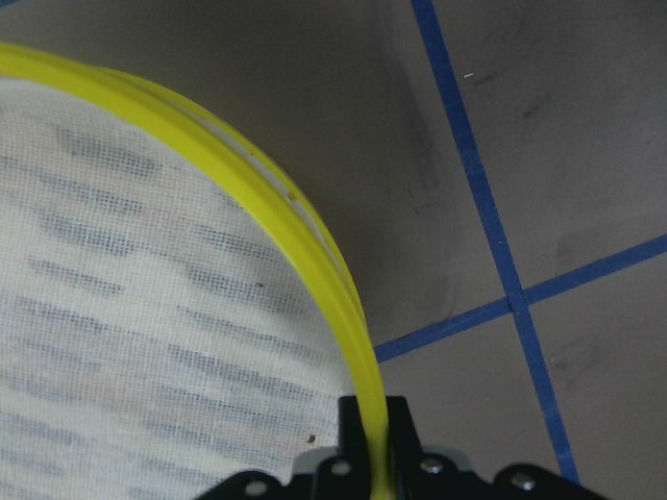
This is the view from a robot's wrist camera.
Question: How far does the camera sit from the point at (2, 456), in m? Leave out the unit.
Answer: 0.176

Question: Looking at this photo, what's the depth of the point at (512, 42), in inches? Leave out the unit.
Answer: 9.7

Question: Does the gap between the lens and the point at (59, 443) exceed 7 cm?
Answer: yes

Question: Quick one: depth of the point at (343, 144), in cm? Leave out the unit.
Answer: 24.9

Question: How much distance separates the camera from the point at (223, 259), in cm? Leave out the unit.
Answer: 15.8

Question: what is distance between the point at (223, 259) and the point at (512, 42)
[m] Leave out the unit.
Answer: 0.188

